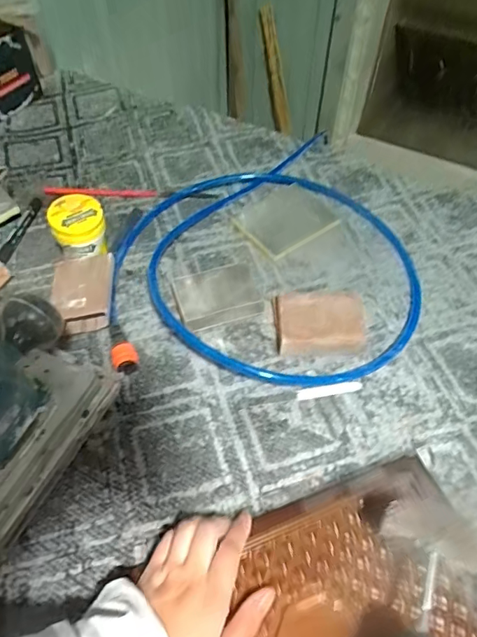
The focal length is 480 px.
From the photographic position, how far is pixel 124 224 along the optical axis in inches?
27.16

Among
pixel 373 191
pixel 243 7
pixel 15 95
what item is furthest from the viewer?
pixel 243 7

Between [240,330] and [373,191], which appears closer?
[240,330]

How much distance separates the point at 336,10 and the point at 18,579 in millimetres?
1562

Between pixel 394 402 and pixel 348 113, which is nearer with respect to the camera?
pixel 394 402

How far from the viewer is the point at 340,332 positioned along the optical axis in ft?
1.778

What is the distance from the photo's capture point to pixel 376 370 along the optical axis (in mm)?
535

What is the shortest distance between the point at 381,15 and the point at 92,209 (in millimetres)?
1344

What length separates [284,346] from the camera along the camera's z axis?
1.765 feet

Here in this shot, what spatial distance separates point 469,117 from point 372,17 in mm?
879

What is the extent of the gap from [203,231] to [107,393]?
28.1 centimetres

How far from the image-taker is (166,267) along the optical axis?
0.638 m

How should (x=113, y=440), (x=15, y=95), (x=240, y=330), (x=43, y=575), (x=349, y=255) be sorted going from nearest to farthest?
(x=43, y=575), (x=113, y=440), (x=240, y=330), (x=349, y=255), (x=15, y=95)

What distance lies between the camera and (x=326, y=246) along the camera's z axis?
0.657 m

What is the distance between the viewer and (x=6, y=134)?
844 millimetres

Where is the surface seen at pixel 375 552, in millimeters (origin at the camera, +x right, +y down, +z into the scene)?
(116, 199, 411)

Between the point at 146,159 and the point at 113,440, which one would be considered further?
the point at 146,159

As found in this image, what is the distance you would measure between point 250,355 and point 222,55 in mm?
1384

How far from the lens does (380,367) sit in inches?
21.15

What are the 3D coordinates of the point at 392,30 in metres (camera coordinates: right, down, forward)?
(0.517, -0.969, 1.624)

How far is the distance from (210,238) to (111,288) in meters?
0.169

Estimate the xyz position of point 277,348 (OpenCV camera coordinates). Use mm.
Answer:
(45, 34, 554)

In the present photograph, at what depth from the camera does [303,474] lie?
1.544 feet
